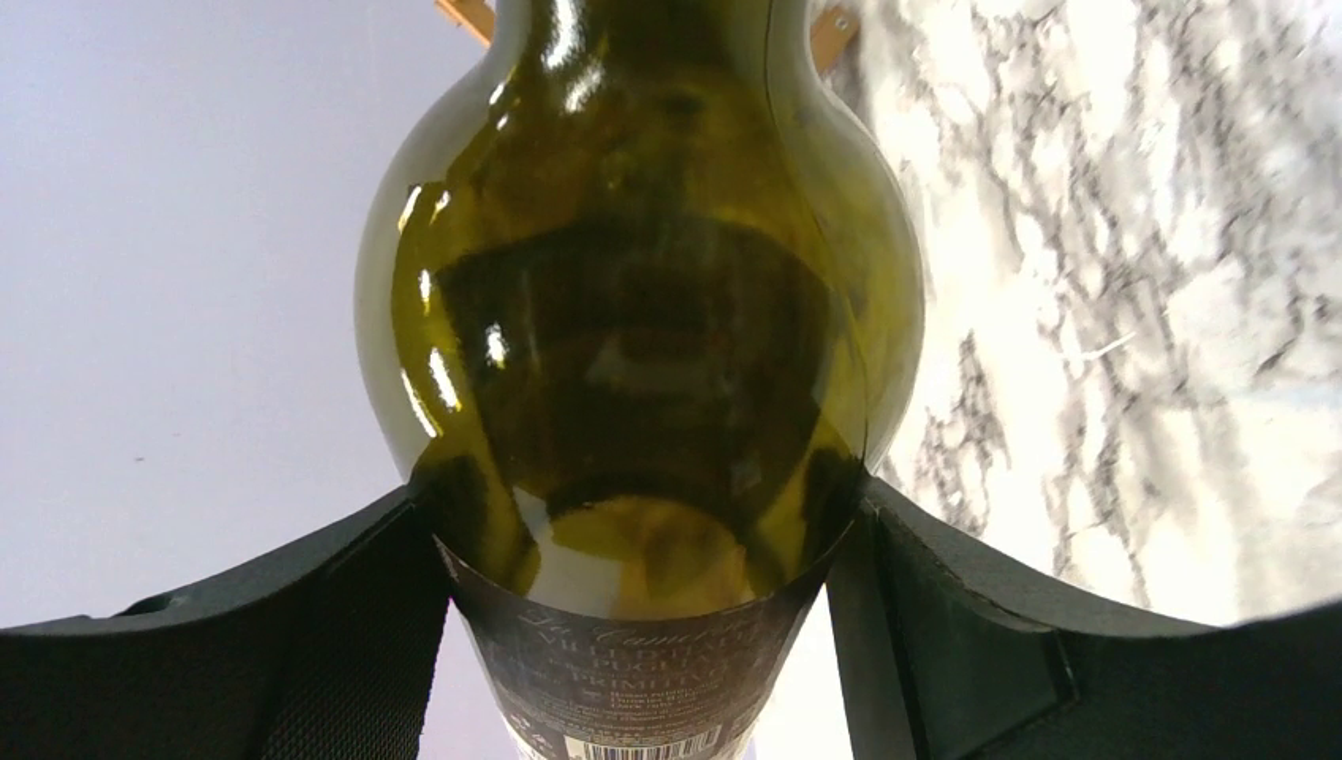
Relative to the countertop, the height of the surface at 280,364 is 0.390 meters.
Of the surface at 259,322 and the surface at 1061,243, the surface at 259,322 is higher.
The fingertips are 0.210 meters off the countertop.
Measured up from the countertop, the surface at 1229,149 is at 0.000 meters.
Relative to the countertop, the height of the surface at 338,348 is 0.345 meters.
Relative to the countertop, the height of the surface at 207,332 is 0.442 meters.
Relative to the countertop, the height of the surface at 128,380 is 0.498 meters.
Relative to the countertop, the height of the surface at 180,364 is 0.462 meters.
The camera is 0.246 meters above the countertop.
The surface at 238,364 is 0.421 meters above the countertop.
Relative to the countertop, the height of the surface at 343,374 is 0.343 meters.
